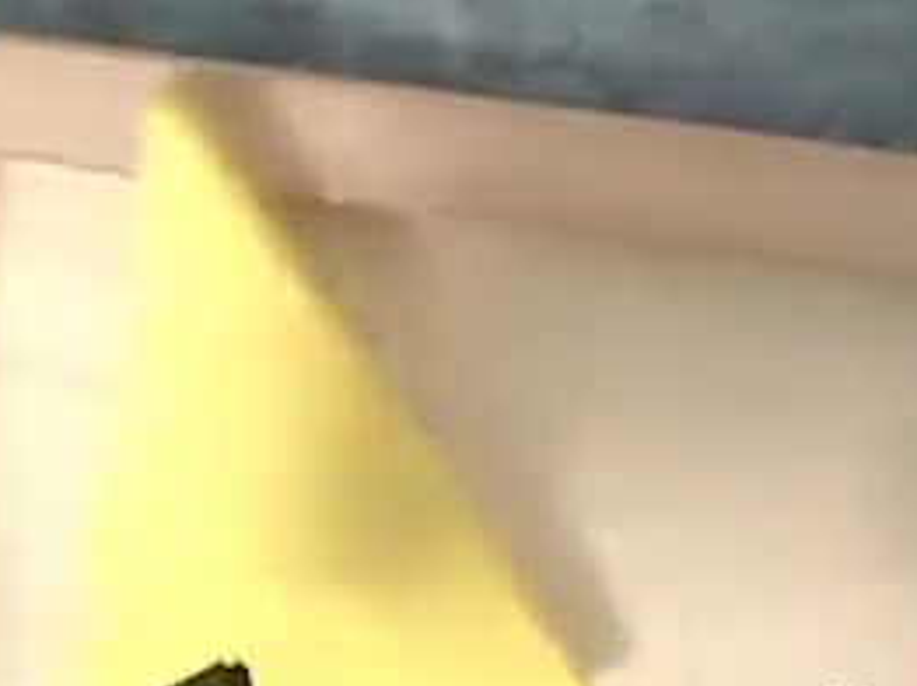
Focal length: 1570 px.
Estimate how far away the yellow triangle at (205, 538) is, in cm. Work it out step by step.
Real size: about 3.6 cm
Edges: (93, 615), (400, 406)
Size in the image = sqrt((400 - 93)^2 + (615 - 406)^2) = 371 px
Depth = focal length * real size / size in the image = 1570 * 3.6 / 371 = 15.2 cm
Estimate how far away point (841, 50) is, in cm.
13.7
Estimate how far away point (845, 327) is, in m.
0.141
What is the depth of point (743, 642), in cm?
15.1
